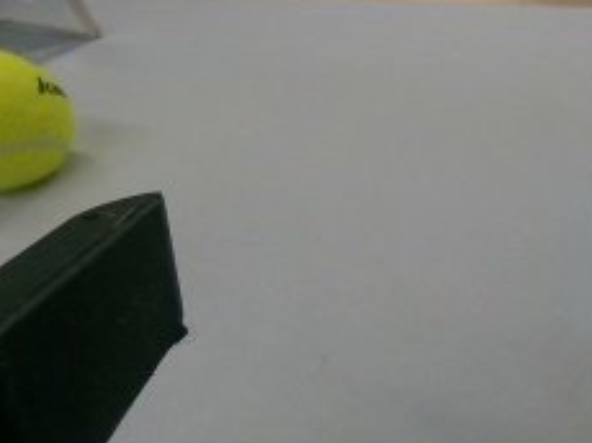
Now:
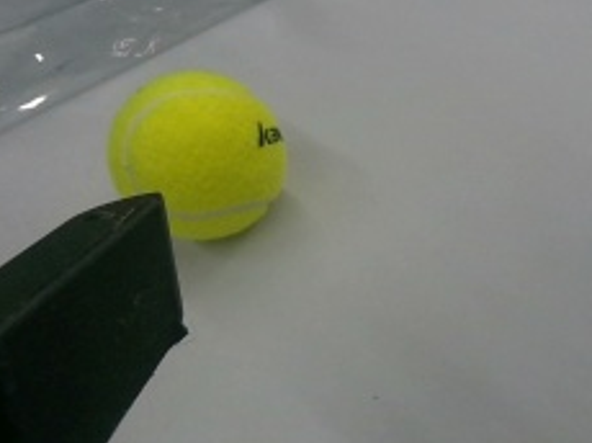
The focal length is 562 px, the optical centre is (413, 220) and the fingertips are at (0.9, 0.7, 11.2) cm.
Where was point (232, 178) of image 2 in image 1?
[17, 114]
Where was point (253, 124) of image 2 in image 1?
[33, 77]
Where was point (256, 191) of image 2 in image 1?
[43, 128]
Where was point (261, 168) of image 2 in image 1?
[44, 109]
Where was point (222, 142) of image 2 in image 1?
[3, 86]
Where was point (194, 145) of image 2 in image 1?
out of view
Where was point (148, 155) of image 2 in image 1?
out of view
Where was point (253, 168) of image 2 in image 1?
[36, 108]
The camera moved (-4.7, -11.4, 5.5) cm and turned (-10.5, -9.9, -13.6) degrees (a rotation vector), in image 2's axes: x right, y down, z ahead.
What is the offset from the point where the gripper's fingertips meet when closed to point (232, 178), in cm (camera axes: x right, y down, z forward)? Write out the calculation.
Same point in image 1: (17, 114)
Lens distortion: small
Without the rotation = (17, 114) rotated by (10.5, 9.9, 13.6) degrees = (173, -59)
Disparity in y = -59 - 178 = -237 px
Pixels from centre = -59 - 220 = -279 px
Depth = (focal length · move down - pixels from centre · move ahead) / disparity = (562 · (-11.4) - (-279) · 5.5) / (-237) = (-6406.8 - (-1534.5)) / (-237) = -4872.3 / (-237) = 20.6 cm
Right of the camera = (x - centre x) · depth / focal length = (232 - 413) · 20.6 / 562 = -6.6 cm
Down from the camera = (y - centre y) · depth / focal length = (178 - 220) · 20.6 / 562 = -1.5 cm
From the fingertips = (right, down, depth) - fingertips = (-6.6, -1.5, 20.6) - (0.9, 0.7, 11.2) = (-7.5, -2.2, 9.4) cm
Between the fingers? no
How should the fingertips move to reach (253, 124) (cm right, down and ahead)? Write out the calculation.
Same point in image 1: (33, 77)
Lens distortion: small
Without the rotation = (33, 77) rotated by (10.5, 9.9, 13.6) degrees = (191, -95)
Disparity in y = -95 - 124 = -219 px
Pixels from centre = -95 - 220 = -315 px
Depth = (focal length · move down - pixels from centre · move ahead) / disparity = (562 · (-11.4) - (-315) · 5.5) / (-219) = (-6406.8 - (-1732.5)) / (-219) = -4674.3 / (-219) = 21.3 cm
Right of the camera = (x - centre x) · depth / focal length = (253 - 413) · 21.3 / 562 = -6.1 cm
Down from the camera = (y - centre y) · depth / focal length = (124 - 220) · 21.3 / 562 = -3.6 cm
From the fingertips = (right, down, depth) - fingertips = (-6.1, -3.6, 21.3) - (0.9, 0.7, 11.2) = (-7.0, -4.3, 10.1) cm
Between the fingers? no
